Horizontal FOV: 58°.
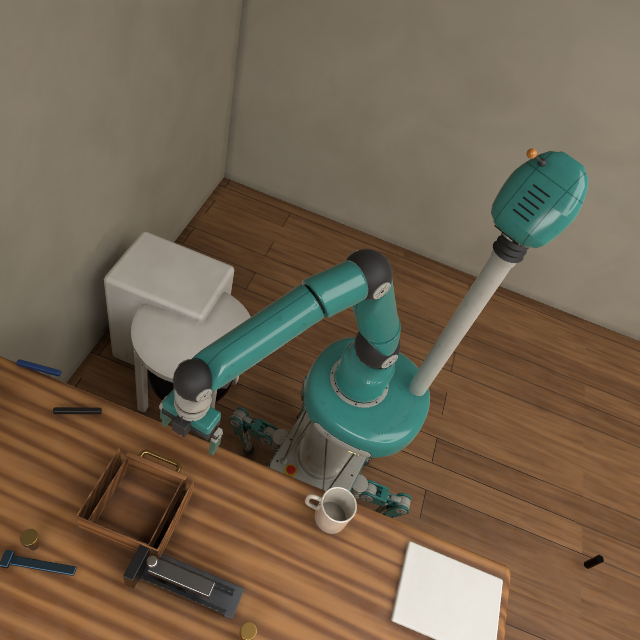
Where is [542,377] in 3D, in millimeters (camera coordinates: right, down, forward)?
(1137, 294, 2937)

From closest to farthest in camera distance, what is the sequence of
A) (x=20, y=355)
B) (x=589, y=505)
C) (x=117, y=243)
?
(x=20, y=355) < (x=117, y=243) < (x=589, y=505)

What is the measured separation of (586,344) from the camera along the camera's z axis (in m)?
3.153

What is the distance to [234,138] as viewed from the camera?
3.141m

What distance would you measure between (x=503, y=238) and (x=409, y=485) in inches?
58.39

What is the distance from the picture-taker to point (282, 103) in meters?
2.898

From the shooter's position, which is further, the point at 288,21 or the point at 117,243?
the point at 288,21

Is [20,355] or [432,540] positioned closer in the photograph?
[432,540]

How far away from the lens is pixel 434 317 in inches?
119.38

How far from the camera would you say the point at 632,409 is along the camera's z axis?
2.935 m

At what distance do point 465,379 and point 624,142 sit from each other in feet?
4.169

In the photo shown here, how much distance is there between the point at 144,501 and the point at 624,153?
2418 mm

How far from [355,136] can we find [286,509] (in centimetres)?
202.1

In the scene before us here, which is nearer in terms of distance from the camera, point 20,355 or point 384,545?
point 384,545

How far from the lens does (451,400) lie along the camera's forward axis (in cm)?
272.6

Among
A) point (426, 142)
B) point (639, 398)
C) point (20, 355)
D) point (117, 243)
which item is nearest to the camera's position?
point (20, 355)

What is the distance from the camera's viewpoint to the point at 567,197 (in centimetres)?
106.2

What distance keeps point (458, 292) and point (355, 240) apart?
0.645m

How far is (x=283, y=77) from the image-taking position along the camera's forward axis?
279.5 centimetres

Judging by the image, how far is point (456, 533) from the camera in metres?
2.326

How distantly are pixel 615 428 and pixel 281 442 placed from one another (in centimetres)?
175.4

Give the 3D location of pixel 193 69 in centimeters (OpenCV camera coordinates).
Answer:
(-52.2, -103.4, 237.2)

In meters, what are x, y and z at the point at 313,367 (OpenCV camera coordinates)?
(-0.019, 0.138, 1.669)
